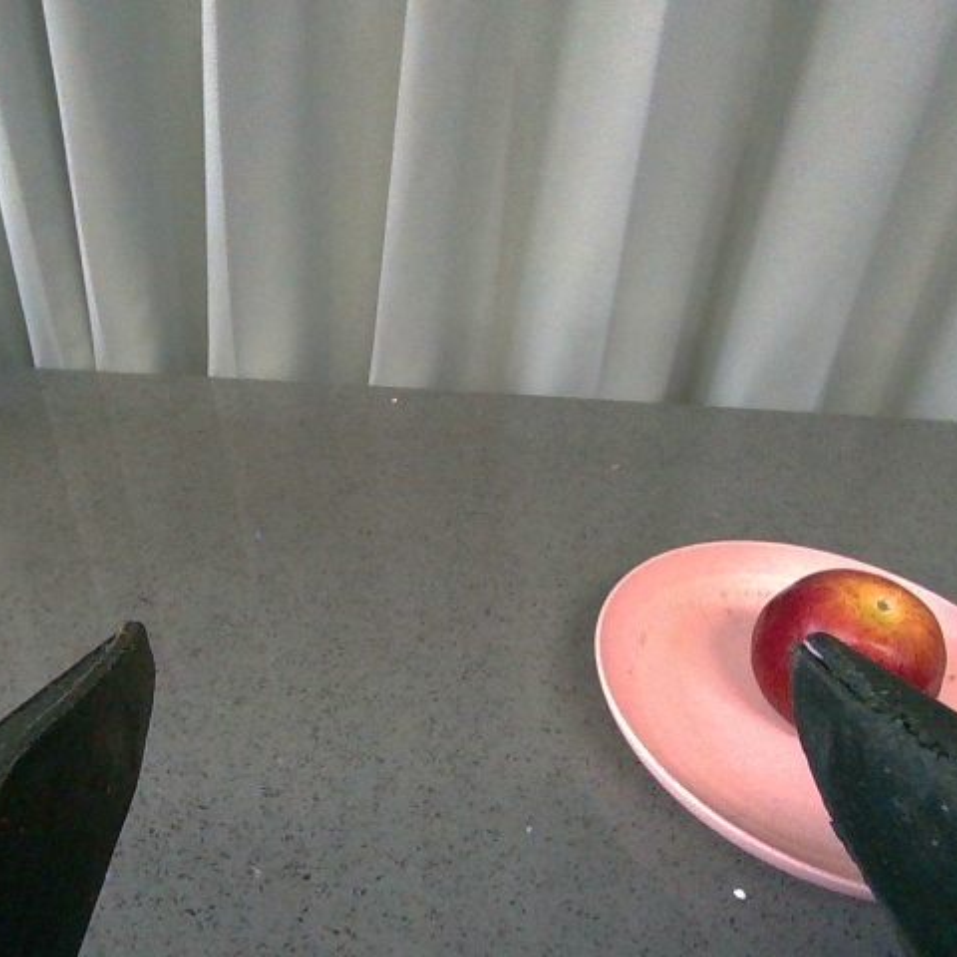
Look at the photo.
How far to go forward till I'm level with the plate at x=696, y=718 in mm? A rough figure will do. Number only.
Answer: 210
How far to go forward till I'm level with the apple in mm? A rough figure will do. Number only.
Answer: 208
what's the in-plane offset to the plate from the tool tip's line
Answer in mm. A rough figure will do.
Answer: right by 145, down by 230
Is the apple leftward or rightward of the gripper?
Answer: right
